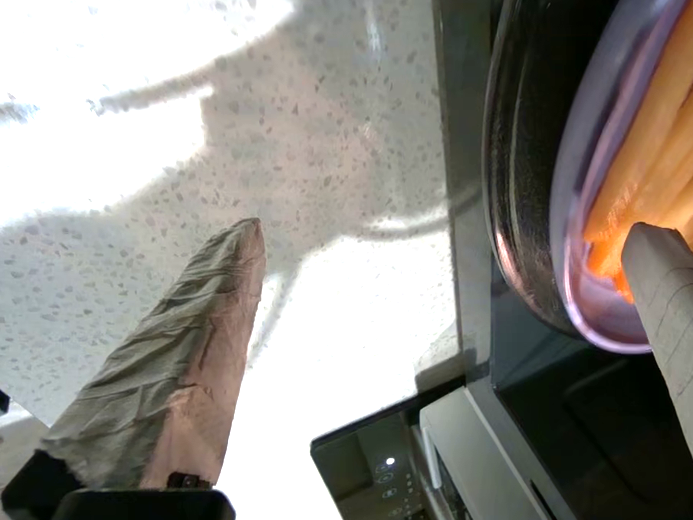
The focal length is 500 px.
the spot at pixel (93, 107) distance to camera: 16.4cm
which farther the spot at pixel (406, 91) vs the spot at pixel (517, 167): The spot at pixel (406, 91)
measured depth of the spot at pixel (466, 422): 27.6cm
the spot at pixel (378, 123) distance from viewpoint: 19.6cm
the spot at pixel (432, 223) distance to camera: 23.8cm
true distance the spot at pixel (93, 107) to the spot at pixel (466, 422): 23.0cm
